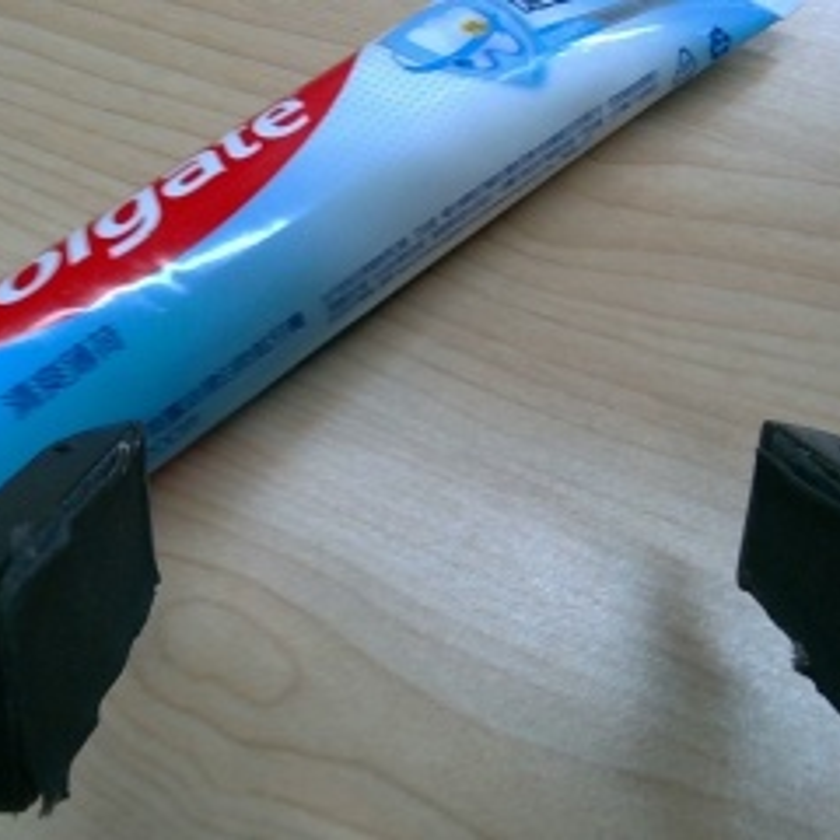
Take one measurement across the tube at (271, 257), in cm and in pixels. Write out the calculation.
Physical size ≈ 3.7 cm
Opposite edges: (203, 151), (326, 342)
Size in pixels = √((326 - 203)² + (342 - 151)²) = 227 px
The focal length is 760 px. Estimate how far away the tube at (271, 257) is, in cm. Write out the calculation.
Depth = focal length · physical size / size in pixels = 760 · 3.7 / 227 = 12.4 cm
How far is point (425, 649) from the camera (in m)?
0.119
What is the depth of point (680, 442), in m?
0.130
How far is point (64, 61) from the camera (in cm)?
19.1
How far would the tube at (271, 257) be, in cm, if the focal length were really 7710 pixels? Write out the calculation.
Depth = focal length · physical size / size in pixels = 7710 · 3.7 / 227 = 125.7 cm
